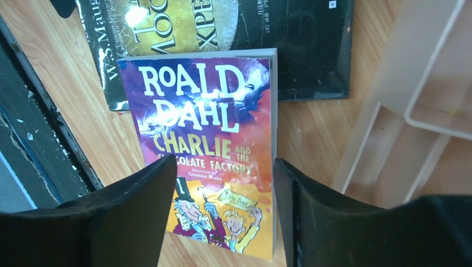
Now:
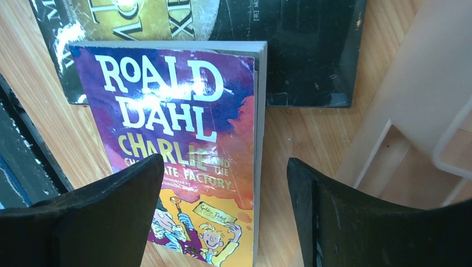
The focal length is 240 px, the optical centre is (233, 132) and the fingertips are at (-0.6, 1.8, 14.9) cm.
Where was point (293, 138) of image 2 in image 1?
[302, 129]
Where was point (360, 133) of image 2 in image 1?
[359, 120]
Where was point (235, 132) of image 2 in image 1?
[255, 121]
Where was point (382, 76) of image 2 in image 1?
[373, 71]
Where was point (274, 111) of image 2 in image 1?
[285, 106]
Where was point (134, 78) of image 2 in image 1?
[170, 83]
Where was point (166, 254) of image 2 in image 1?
[190, 246]
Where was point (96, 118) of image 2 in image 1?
[136, 120]
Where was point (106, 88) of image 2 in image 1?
[145, 93]
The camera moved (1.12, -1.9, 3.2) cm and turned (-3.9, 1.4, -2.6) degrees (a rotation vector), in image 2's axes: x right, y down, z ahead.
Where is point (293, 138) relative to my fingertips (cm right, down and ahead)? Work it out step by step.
Match in image 1: (302, 129)
Lens distortion: small
Without the rotation = (302, 129) rotated by (3.9, -1.4, 2.6) degrees = (296, 116)
Shift in y = 116 - 138 = -22 px
Pixels from centre = 116 - 132 = -16 px
Depth = (focal length · move down - pixels from centre · move ahead) / shift = (240 · (-1.9) - (-16) · 3.2) / (-22) = (-456 - (-51.2)) / (-22) = -404.8 / (-22) = 18.4 cm
Right of the camera = (x - centre x) · depth / focal length = (293 - 233) · 18.4 / 240 = 4.6 cm
Down from the camera = (y - centre y) · depth / focal length = (138 - 132) · 18.4 / 240 = 0.5 cm
Offset = (right, down, depth) - fingertips = (4.6, 0.5, 18.4) - (-0.6, 1.8, 14.9) = (5.2, -1.3, 3.5) cm
Between the fingers? no
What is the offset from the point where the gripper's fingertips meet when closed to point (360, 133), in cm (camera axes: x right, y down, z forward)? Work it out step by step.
Match in image 1: (359, 120)
Lens distortion: small
Without the rotation = (359, 120) rotated by (3.9, -1.4, 2.6) degrees = (353, 109)
Shift in y = 109 - 133 = -24 px
Pixels from centre = 109 - 132 = -23 px
Depth = (focal length · move down - pixels from centre · move ahead) / shift = (240 · (-1.9) - (-23) · 3.2) / (-24) = (-456 - (-73.6)) / (-24) = -382.4 / (-24) = 15.9 cm
Right of the camera = (x - centre x) · depth / focal length = (360 - 233) · 15.9 / 240 = 8.4 cm
Down from the camera = (y - centre y) · depth / focal length = (133 - 132) · 15.9 / 240 = 0.1 cm
Offset = (right, down, depth) - fingertips = (8.4, 0.1, 15.9) - (-0.6, 1.8, 14.9) = (9.0, -1.7, 1.0) cm
Between the fingers? no
